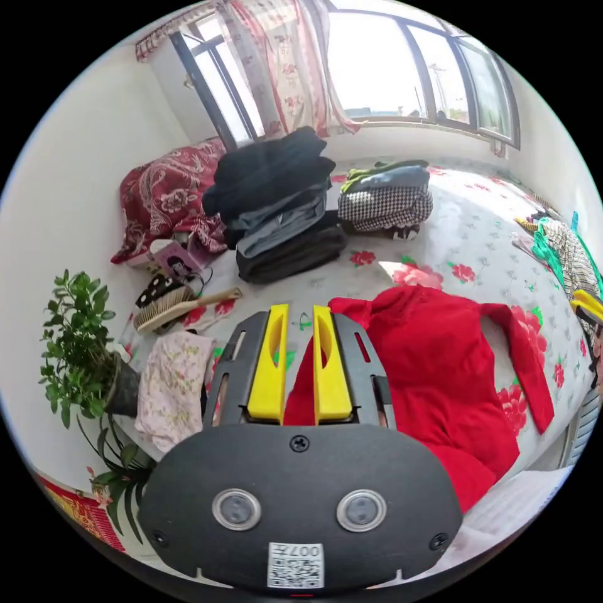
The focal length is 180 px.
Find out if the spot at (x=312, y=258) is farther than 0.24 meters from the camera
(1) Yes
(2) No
(1) Yes
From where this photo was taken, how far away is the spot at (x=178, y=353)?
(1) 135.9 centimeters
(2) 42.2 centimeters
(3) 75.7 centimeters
(2) 42.2 centimeters
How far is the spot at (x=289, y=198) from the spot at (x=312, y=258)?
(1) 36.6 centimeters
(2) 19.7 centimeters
(2) 19.7 centimeters
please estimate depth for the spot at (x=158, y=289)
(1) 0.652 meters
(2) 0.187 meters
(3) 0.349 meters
(1) 0.652 meters
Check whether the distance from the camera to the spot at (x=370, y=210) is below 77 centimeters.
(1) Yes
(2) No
(1) Yes
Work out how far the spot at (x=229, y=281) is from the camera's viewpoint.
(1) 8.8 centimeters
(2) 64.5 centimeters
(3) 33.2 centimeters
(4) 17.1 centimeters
(2) 64.5 centimeters
